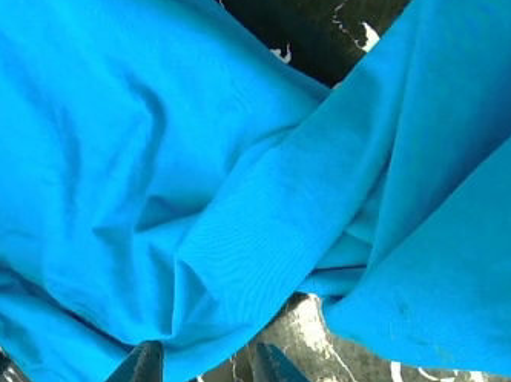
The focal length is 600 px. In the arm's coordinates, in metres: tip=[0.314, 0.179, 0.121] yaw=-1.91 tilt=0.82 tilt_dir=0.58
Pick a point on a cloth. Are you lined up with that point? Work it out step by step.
Cloth: pixel (481, 203)
Spot straight below the gripper: (358, 265)
Offset right in the picture ~ 0.040 m
Offset up in the picture ~ 0.033 m
Picture right, in the arm's axes = (cos(yaw), sin(yaw)) = (cos(-1.91), sin(-1.91)) = (-0.333, -0.943)
Picture up, in the arm's axes = (-sin(yaw), cos(yaw)) = (0.943, -0.333)
Move = offset right * picture right + offset up * picture up = 0.040 * (-0.333, -0.943) + 0.033 * (0.943, -0.333) = (0.018, -0.049) m
Target = tip + move = (0.314, 0.179) + (0.018, -0.049) = (0.332, 0.130) m
Length of the move = sqrt(0.018**2 + (-0.049)**2) = 0.052 m
Lined up (within 0.02 m)? 0.052 >= 0.02, so no
